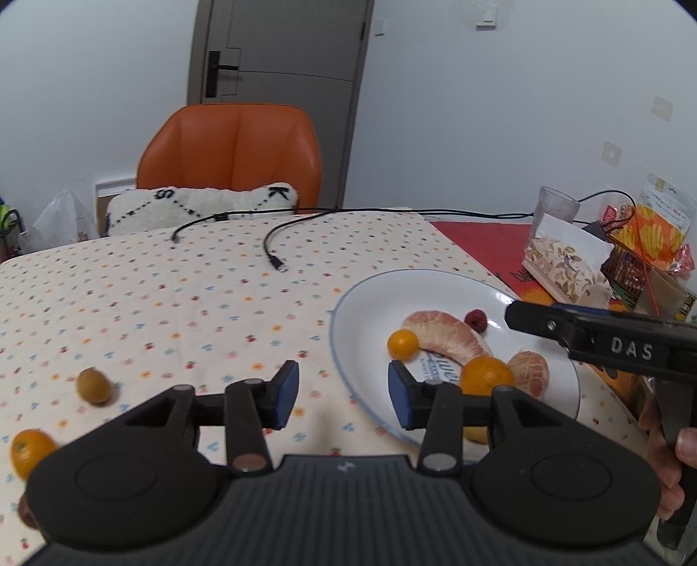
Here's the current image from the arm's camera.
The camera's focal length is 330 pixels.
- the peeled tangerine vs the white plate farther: the white plate
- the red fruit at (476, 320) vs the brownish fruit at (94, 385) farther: the red fruit
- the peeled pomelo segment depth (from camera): 0.261 m
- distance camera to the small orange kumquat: 0.247 m
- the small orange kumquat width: 0.025 m
